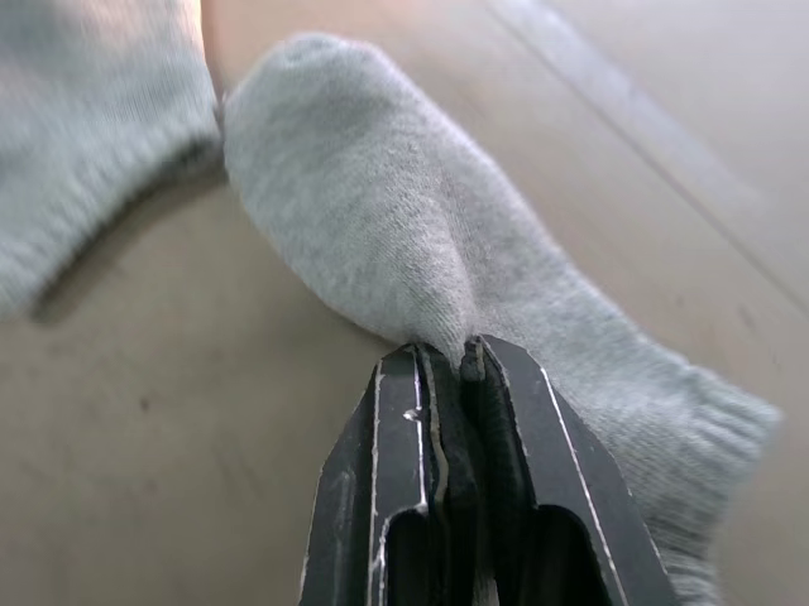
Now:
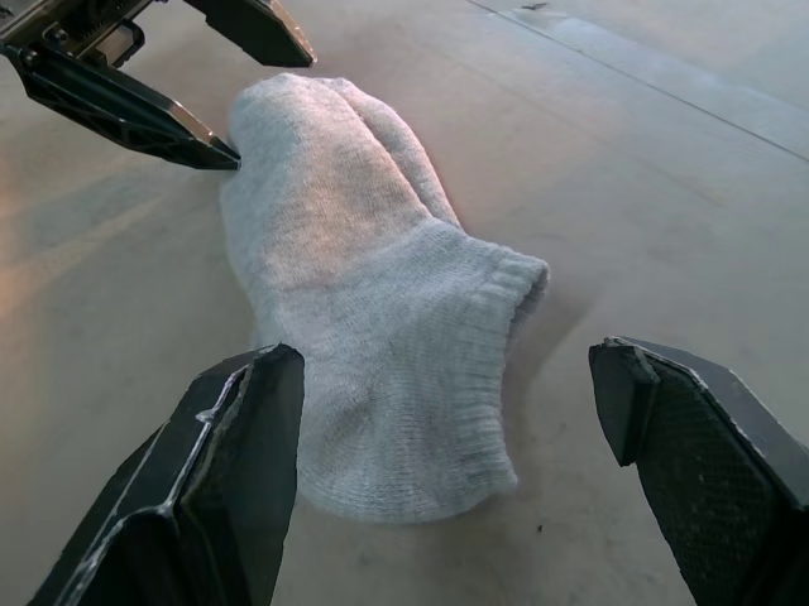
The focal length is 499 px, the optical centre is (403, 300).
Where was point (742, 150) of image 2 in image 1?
[513, 64]
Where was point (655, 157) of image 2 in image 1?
[427, 48]
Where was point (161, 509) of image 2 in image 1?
on the gripper
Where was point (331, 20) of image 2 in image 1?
out of view
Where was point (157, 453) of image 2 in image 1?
on the gripper
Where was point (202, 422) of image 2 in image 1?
on the gripper
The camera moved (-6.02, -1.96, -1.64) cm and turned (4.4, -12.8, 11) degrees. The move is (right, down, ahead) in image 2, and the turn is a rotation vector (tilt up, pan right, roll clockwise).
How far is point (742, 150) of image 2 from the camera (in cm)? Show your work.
Same point in image 1: (513, 64)
Lens distortion: small
Corrected for the turn = (513, 64) rotated by (-4.4, 12.8, -11) degrees = (584, 68)
Disparity in x = 584 - 742 = -158 px
Pixels from centre = 584 - 403 = 181 px
Depth = (focal length * move right - pixels from centre * move ahead) / disparity = (499 * (-6.02) - 181 * (-1.64)) / (-158) = (-3003.98 - (-296.84)) / (-158) = -2707.14 / (-158) = 17.1 cm
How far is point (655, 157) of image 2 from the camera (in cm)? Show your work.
Same point in image 1: (427, 48)
Lens distortion: small
Corrected for the turn = (427, 48) rotated by (-4.4, 12.8, -11) degrees = (493, 78)
Disparity in x = 493 - 655 = -162 px
Pixels from centre = 493 - 403 = 90 px
Depth = (focal length * move right - pixels from centre * move ahead) / disparity = (499 * (-6.02) - 90 * (-1.64)) / (-162) = (-3003.98 - (-147.6)) / (-162) = -2856.38 / (-162) = 17.6 cm
